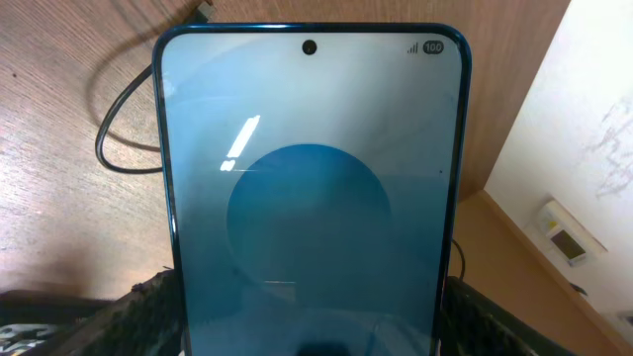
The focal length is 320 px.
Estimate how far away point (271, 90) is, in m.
0.08
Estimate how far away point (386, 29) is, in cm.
7.3
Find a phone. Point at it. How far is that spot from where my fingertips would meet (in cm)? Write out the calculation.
Where the fingertips would meet: pixel (313, 292), depth: about 9.5 cm
Phone: pixel (313, 109), depth: about 7.8 cm
Forward = object depth - fingertip depth = 7.8 - 9.5 = -1.7 cm
Right of the fingertips: about 0.0 cm
Down from the fingertips: about -5.0 cm
Total distance = sqrt(forward^2 + right^2 + down^2) = sqrt((-1.7)^2 + 0.0^2 + (-5.0)^2) = 5.3 cm
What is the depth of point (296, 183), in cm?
8.3
